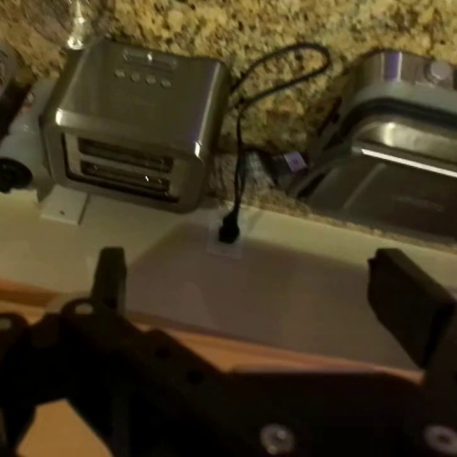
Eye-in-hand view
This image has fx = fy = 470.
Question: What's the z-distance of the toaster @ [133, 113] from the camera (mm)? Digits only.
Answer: 665

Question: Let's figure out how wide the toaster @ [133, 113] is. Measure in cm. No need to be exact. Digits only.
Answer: 25

